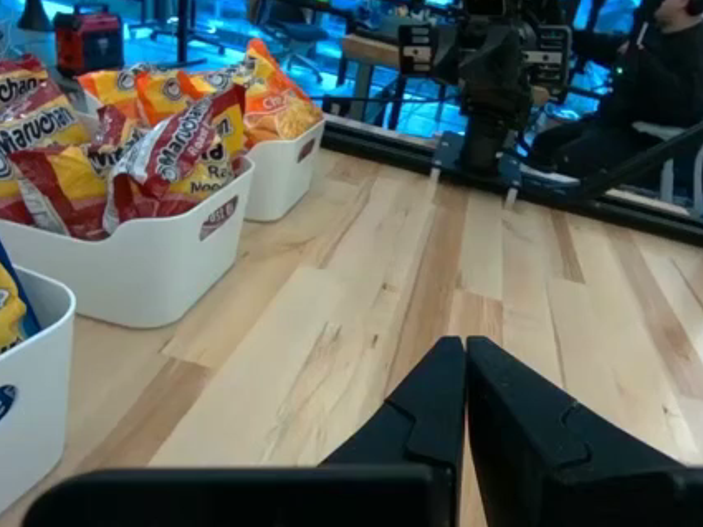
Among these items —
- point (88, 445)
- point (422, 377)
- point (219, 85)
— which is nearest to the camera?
point (422, 377)

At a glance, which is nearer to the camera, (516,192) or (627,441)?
(627,441)

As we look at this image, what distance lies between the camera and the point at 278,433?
0.308 meters

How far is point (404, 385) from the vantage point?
0.264ft

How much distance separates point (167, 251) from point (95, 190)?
0.057m

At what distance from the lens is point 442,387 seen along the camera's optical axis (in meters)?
0.079

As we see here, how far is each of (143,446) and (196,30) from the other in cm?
415.4

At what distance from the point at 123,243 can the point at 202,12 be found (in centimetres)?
407.2

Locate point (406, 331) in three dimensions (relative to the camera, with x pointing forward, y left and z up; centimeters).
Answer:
(42.2, -4.4, -5.4)

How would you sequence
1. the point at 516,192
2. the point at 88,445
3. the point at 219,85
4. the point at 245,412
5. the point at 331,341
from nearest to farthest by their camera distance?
1. the point at 88,445
2. the point at 245,412
3. the point at 331,341
4. the point at 219,85
5. the point at 516,192

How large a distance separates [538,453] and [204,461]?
0.842 feet

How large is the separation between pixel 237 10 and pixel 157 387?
159.62 inches

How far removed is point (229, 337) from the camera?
1.236ft

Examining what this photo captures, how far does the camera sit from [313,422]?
319mm

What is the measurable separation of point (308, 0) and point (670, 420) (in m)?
3.566

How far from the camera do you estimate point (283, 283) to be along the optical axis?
0.451m

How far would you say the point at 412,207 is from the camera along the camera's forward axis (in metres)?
0.665

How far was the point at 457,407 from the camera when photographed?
0.072m

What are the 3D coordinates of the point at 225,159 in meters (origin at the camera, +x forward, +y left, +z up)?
(0.380, 0.085, 0.071)

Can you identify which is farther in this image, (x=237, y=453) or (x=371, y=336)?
(x=371, y=336)

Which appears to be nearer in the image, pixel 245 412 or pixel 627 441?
pixel 627 441

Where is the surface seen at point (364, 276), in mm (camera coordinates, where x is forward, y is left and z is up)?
(487, -13, -12)

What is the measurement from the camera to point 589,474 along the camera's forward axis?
2.08 inches
